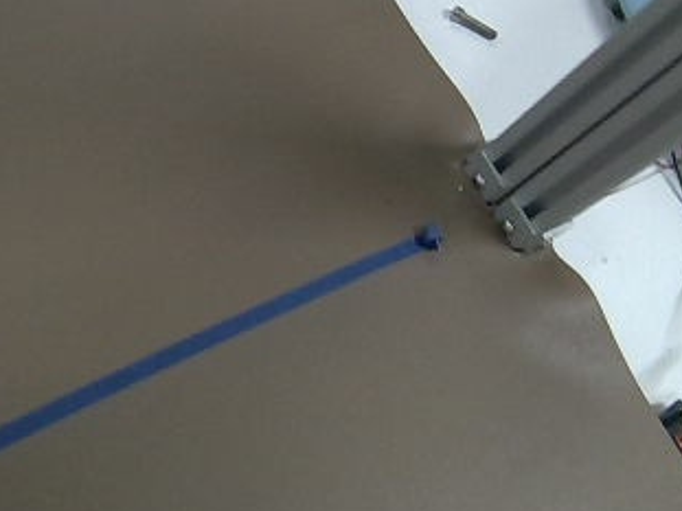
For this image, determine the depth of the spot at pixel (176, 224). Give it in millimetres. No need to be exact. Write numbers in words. Five hundred forty millimetres.
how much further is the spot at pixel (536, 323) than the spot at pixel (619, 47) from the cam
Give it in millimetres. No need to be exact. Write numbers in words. Ninety-four millimetres.
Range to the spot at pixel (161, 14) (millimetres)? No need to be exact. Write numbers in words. Five hundred ninety millimetres.
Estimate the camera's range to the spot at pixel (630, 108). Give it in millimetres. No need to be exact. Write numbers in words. Five hundred twenty-one millimetres.
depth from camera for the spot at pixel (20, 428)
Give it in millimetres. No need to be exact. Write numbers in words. Four hundred sixty-three millimetres.
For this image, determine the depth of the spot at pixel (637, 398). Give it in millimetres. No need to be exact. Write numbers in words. Six hundred nineteen millimetres.
